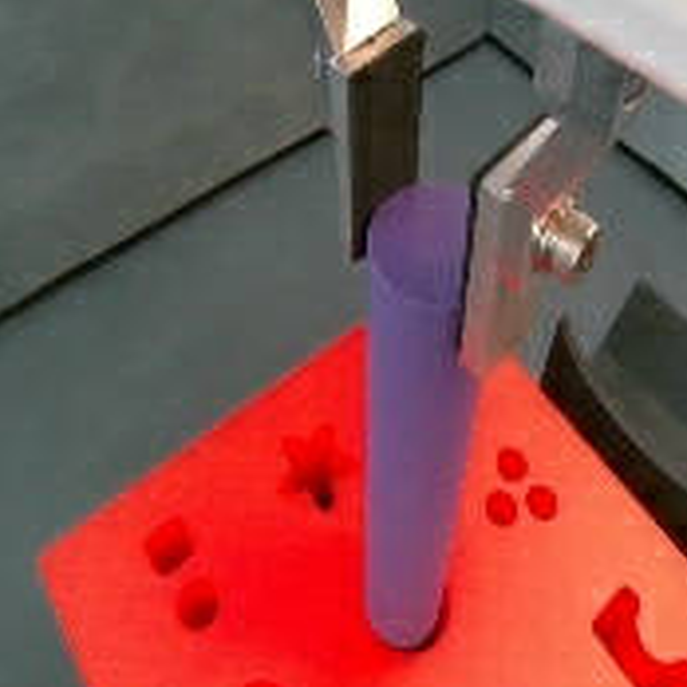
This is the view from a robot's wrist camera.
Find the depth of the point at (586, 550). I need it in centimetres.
26.8

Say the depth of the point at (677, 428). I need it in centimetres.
35.5

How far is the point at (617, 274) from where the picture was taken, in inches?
16.6

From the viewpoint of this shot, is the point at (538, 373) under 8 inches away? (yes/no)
no

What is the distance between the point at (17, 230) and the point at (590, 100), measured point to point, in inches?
14.7

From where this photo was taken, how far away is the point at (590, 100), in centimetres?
10.5

